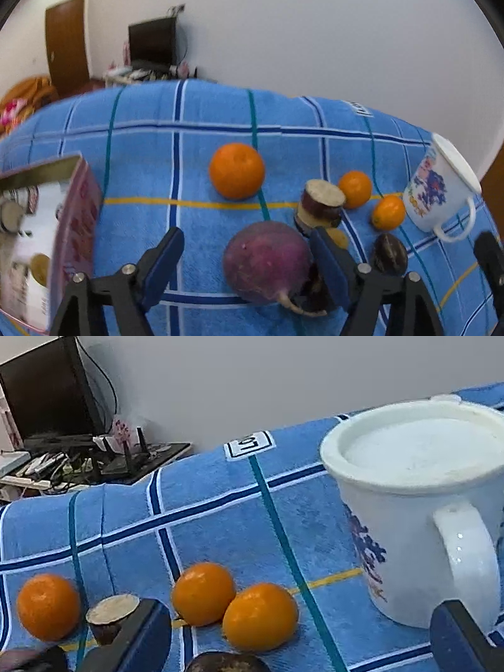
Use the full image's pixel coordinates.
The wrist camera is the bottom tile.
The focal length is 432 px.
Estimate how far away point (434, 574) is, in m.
0.19
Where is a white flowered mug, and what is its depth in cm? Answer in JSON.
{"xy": [423, 506], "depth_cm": 17.3}
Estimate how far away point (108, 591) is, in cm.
28.3
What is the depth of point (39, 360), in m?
1.59
